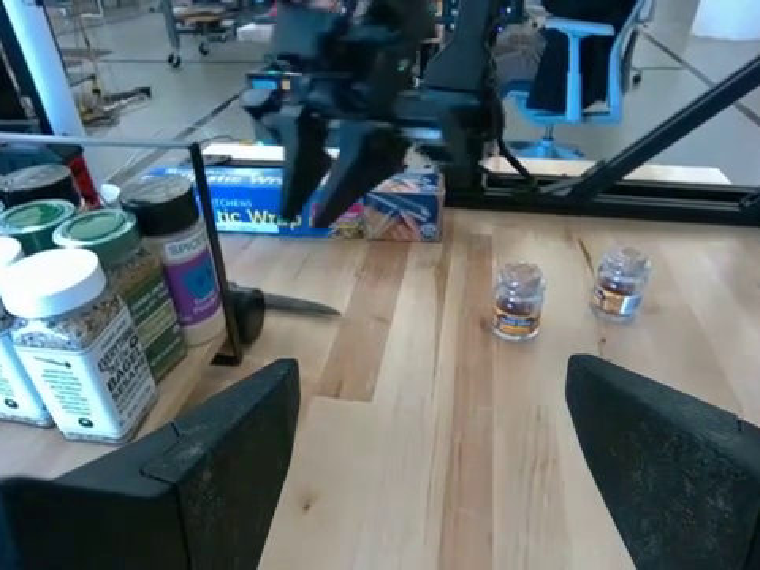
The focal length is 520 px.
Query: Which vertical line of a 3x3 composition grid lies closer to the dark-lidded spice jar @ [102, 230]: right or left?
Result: Left
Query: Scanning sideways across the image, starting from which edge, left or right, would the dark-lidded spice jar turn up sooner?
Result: Left
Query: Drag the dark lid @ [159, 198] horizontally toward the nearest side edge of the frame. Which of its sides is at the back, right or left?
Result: Right
